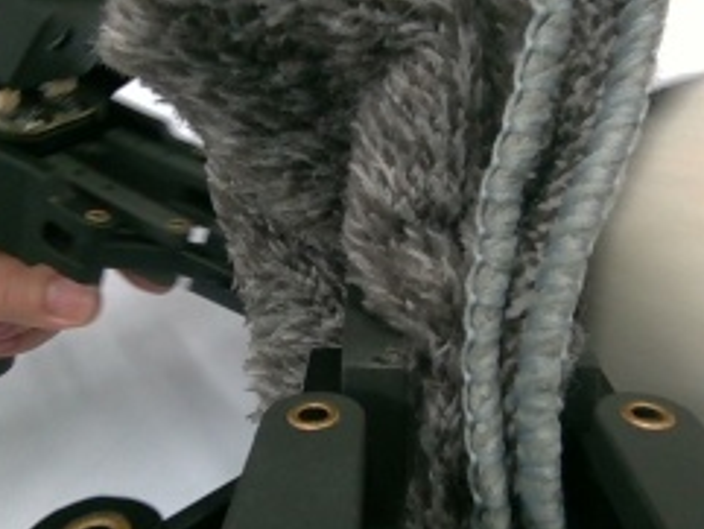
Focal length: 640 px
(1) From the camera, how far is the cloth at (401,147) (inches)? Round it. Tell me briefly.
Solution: The distance from the camera to the cloth at (401,147) is 3 inches.
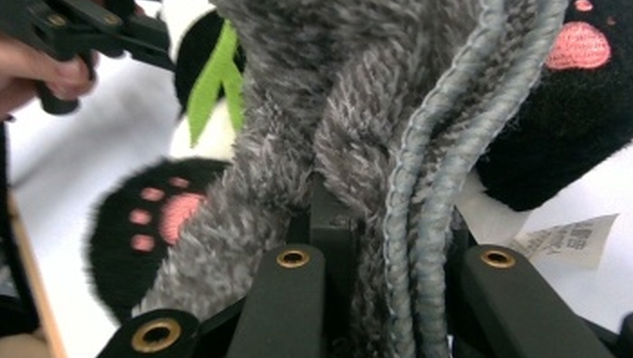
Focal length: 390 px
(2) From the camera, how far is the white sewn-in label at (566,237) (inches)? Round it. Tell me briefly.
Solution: The distance from the camera to the white sewn-in label at (566,237) is 6 inches.
